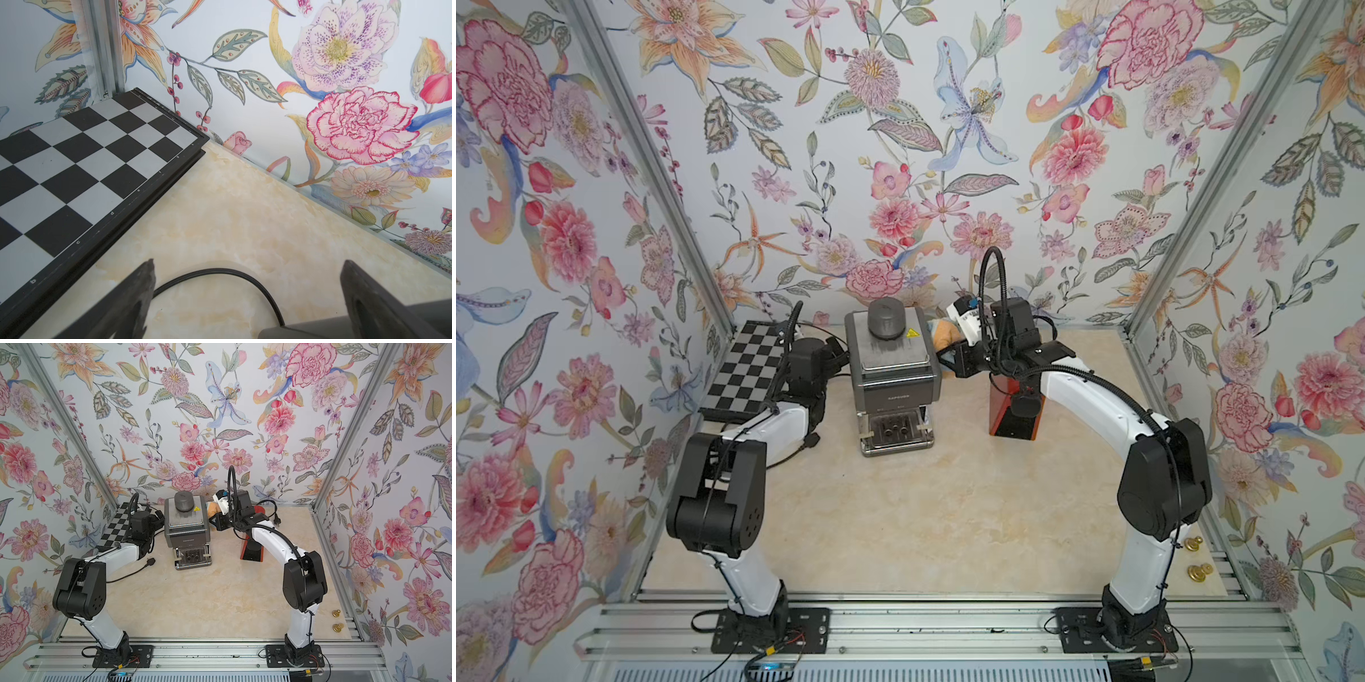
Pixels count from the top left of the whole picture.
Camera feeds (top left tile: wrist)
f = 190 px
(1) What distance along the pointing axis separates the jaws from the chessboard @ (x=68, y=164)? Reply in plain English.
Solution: To be level with the chessboard @ (x=68, y=164), the gripper must still advance 0.134 metres.
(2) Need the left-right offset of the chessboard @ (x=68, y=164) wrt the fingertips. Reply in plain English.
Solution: The sideways correction needed to align the end effector with the chessboard @ (x=68, y=164) is 0.208 metres left.
